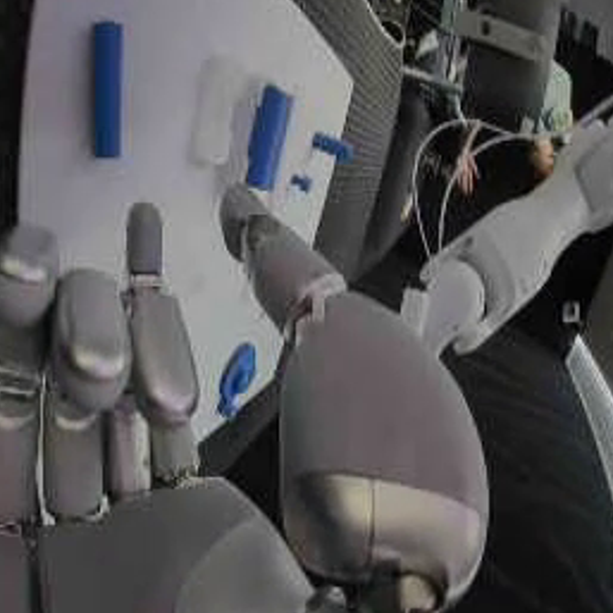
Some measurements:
Is the point at (79, 189) set back farther from the camera than the thin peg at (103, 87)?
Yes

Of the point at (230, 32) and the point at (263, 125), is the latter farther from the camera?
Yes

What's the front-to-back distance from the point at (242, 91) to the point at (373, 115), relative to the camera?
31.5 cm

What distance separates the point at (215, 182) from the camera?
21.3 cm

How far would I have to move to get from the point at (230, 32) to the point at (79, 189) in a straight line?
12.5 cm

What is the depth value of the point at (316, 29)?
27.0 cm

What's the length of the vector from the point at (373, 115) to the thin peg at (103, 87)?
49.7 cm

